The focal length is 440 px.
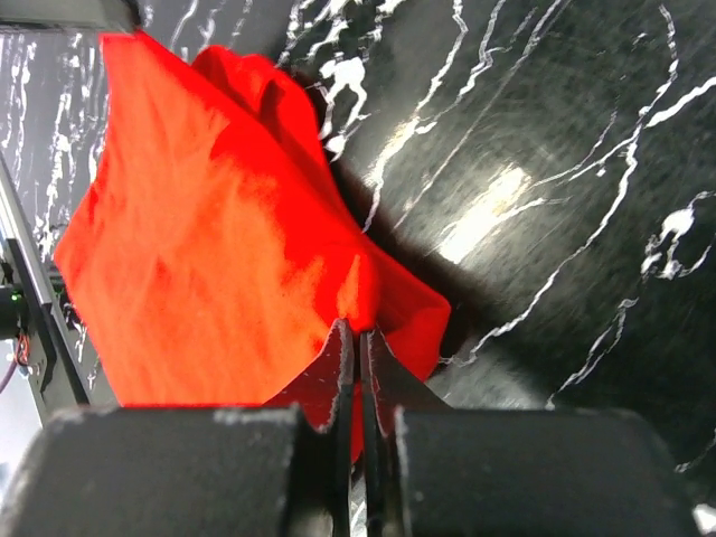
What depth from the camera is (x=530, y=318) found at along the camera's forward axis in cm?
14.4

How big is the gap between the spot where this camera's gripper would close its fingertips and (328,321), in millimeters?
14

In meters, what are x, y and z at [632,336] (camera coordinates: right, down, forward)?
(0.078, 0.018, 0.125)

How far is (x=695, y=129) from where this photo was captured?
113 mm

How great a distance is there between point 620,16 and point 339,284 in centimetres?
11.7

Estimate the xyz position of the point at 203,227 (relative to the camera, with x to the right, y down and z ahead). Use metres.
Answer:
(-0.079, -0.022, 0.215)

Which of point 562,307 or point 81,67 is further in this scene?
point 81,67

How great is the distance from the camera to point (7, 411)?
25.13 inches

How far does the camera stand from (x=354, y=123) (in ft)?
0.611

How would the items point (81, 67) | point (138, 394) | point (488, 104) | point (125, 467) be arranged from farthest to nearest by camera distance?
point (81, 67), point (138, 394), point (488, 104), point (125, 467)

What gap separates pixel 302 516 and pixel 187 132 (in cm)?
21.4

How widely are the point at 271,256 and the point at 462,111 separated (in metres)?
0.092

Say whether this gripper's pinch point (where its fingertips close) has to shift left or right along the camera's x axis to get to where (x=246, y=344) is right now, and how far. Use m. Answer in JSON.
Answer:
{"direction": "left", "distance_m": 0.051}

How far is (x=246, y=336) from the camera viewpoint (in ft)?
0.651

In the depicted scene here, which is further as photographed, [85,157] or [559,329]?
[85,157]

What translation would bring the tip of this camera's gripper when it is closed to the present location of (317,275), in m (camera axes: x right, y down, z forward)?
(-0.015, -0.018, 0.015)

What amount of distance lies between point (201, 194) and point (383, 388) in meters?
0.162

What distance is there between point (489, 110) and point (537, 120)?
0.017 metres

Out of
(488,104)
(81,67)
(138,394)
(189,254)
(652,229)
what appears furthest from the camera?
(81,67)

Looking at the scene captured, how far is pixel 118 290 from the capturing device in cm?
26.5

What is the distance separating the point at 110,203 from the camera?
279 mm

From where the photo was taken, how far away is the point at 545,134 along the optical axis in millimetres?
137

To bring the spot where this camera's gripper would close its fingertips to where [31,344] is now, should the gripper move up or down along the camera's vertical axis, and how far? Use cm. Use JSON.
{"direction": "down", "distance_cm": 6.4}

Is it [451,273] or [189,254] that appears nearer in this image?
[451,273]

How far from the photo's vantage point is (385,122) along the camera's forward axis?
17.6cm

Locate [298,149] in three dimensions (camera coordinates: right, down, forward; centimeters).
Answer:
(-2.9, -5.6, 19.7)

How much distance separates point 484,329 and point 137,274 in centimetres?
20.2
